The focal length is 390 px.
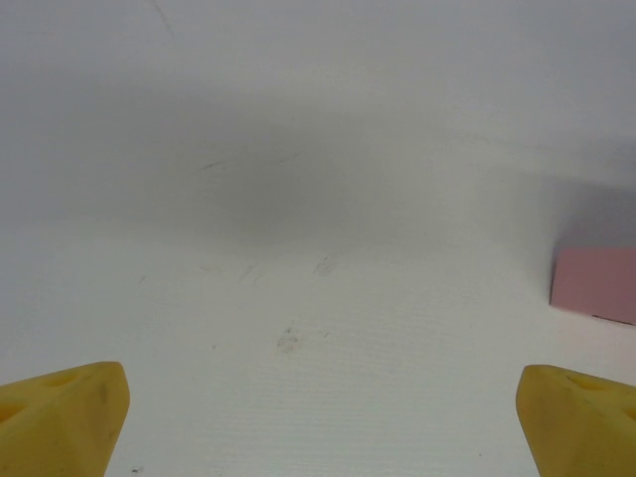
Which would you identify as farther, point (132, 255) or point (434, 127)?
point (434, 127)

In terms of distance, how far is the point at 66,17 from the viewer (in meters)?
0.266

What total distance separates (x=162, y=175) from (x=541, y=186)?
267 mm

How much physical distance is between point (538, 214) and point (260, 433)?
0.239 metres

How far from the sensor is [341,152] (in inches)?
10.63

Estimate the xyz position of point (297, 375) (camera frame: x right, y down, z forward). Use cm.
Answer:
(-1.0, 8.3, 23.5)

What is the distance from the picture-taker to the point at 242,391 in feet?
0.753

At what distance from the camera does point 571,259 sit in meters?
0.269

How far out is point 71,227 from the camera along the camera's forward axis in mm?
237

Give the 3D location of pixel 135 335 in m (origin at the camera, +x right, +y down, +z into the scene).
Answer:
(-0.106, 0.057, 0.229)

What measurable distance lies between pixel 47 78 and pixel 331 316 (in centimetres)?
24.4

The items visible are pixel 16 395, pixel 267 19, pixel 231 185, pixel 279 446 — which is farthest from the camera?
pixel 267 19

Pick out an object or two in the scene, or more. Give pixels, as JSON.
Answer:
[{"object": "box", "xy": [596, 284]}]

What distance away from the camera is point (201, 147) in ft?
0.848

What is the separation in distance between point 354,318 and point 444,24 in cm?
23.9

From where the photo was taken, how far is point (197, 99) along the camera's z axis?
10.44 inches

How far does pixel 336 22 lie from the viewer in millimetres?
292
